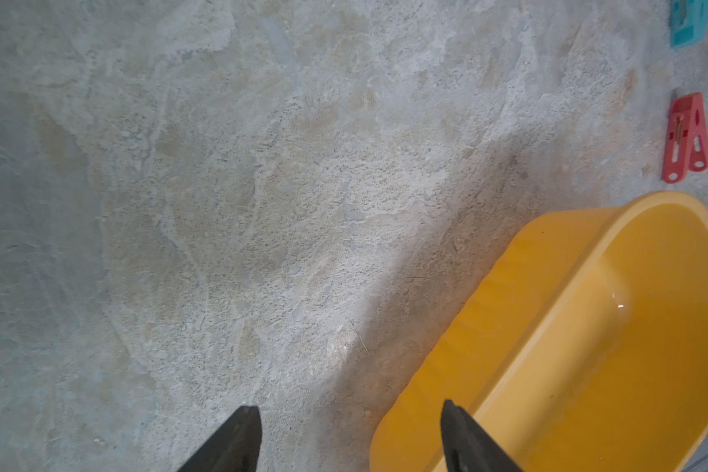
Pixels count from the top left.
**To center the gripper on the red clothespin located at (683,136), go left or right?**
right

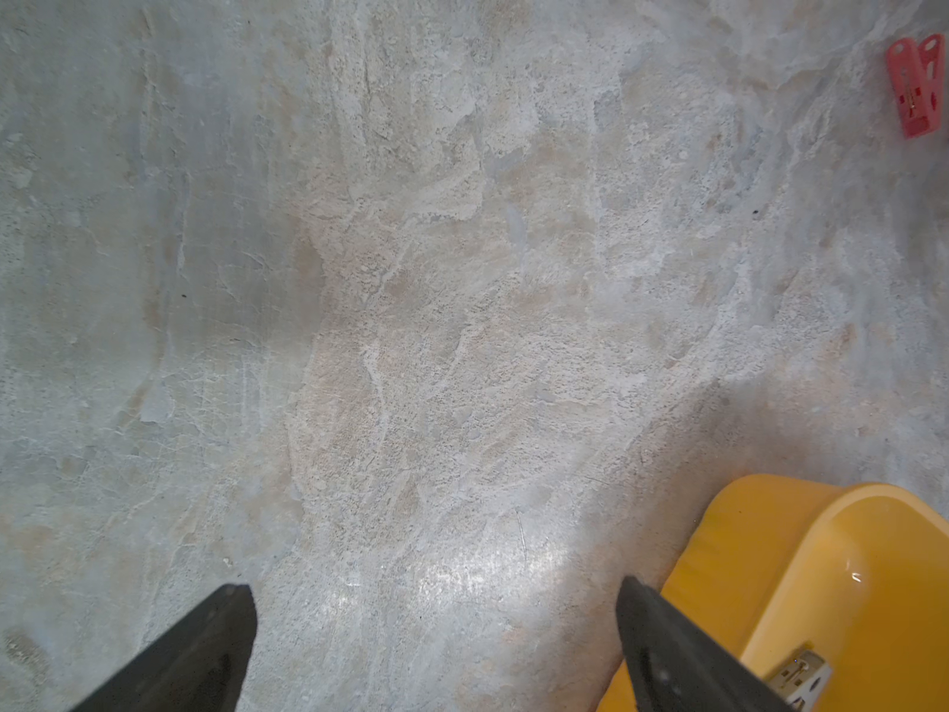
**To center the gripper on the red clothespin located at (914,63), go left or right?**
right

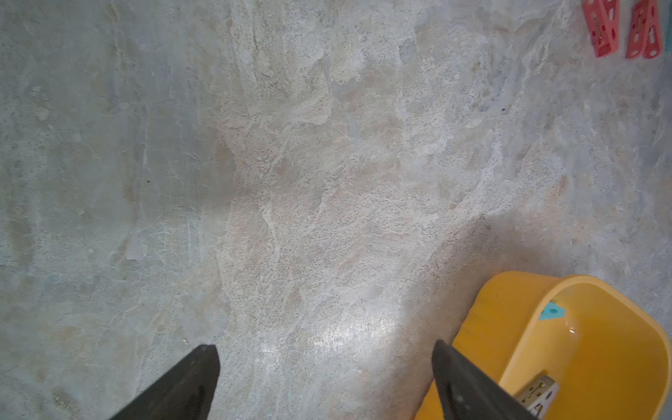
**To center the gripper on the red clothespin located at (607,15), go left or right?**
right

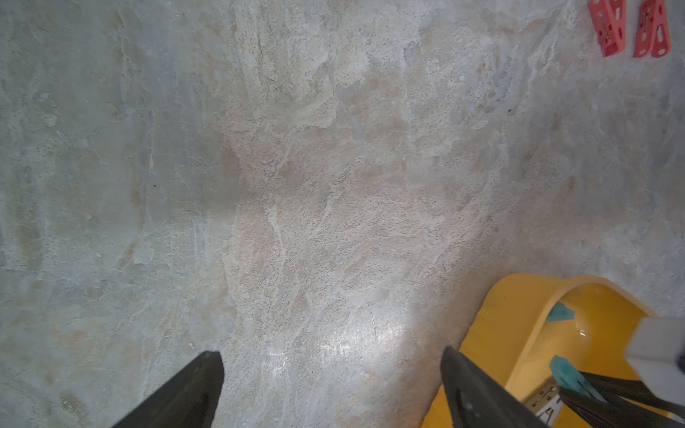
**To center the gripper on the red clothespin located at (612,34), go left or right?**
right

